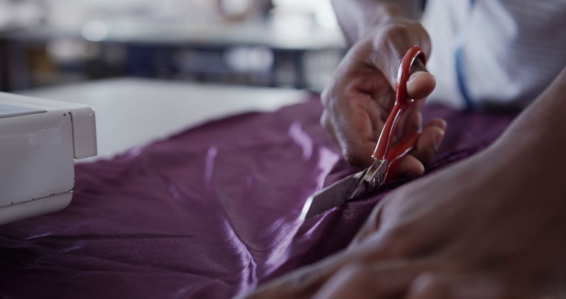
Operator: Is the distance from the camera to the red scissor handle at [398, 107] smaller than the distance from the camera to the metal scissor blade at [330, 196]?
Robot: Nope
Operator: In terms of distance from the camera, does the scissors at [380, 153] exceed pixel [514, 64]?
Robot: Nope
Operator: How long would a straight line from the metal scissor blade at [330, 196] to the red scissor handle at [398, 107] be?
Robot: 168 mm
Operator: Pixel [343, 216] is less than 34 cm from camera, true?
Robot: Nope
